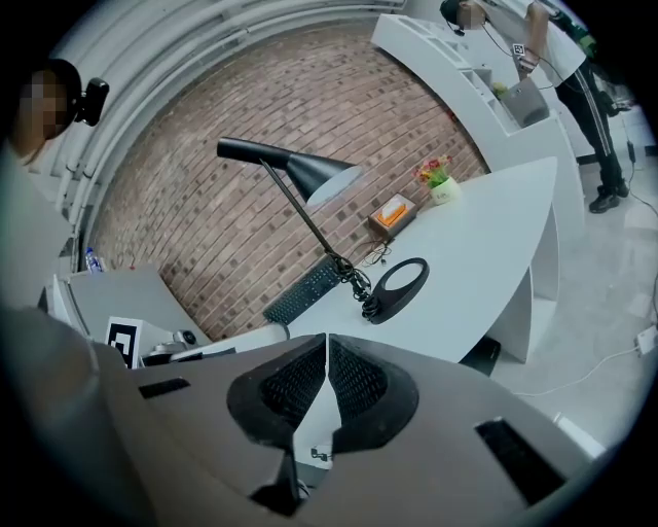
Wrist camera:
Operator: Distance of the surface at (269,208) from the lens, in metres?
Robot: Its depth is about 0.672m.
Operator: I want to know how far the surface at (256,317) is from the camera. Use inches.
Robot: The surface at (256,317) sits about 28.6in away.
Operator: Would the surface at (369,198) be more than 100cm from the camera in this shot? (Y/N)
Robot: N
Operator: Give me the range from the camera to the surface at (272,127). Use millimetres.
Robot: Maybe 616mm.
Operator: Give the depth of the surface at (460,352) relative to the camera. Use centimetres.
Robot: Around 14.8cm.
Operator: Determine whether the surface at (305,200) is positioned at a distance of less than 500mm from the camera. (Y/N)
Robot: Y
